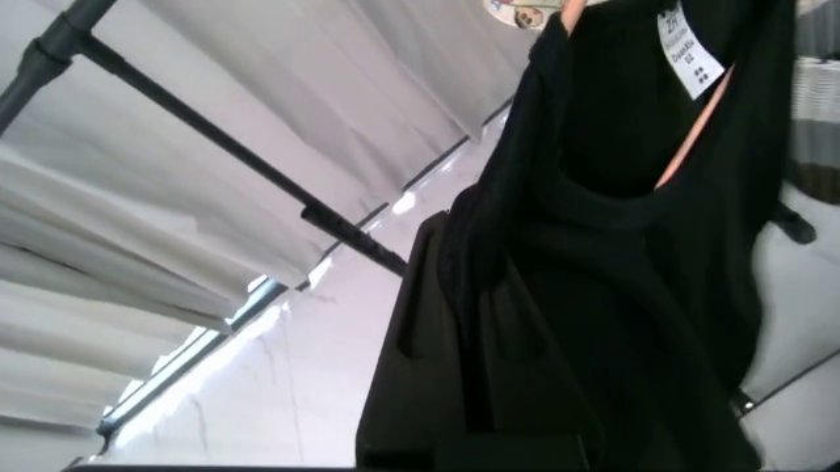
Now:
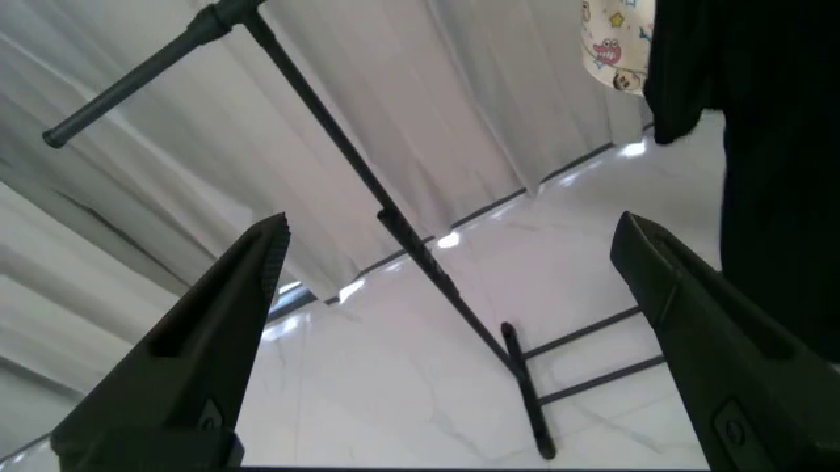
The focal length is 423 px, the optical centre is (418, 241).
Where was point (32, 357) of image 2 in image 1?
[18, 407]
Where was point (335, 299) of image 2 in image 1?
[306, 284]
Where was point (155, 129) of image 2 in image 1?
[63, 159]
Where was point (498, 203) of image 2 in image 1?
[445, 155]
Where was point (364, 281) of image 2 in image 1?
[330, 260]
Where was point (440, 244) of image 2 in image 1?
[395, 210]
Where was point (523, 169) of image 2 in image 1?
[461, 117]
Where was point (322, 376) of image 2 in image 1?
[309, 362]
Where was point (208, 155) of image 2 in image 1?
[131, 173]
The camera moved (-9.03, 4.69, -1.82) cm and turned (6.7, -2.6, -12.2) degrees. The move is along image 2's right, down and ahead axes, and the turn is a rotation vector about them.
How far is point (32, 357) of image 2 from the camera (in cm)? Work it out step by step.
Same point in image 1: (18, 407)
Lens distortion: too large to triangulate
Depth by eye ≈ 186.3 cm
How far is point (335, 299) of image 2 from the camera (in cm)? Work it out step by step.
Same point in image 1: (306, 284)
Lens distortion: small
Without the rotation = (306, 284) rotated by (-6.7, 2.6, 12.2) degrees = (313, 311)
Shift in x = 313 - 335 = -22 px
Pixels from centre = 313 - 418 = -105 px
Depth = (focal length × move right - pixels from centre × move ahead) / shift = (423 × (-9.03) - (-105) × (-1.82)) / (-22) = (-3819.69 - 191.1) / (-22) = -4010.79 / (-22) = 182.3 cm
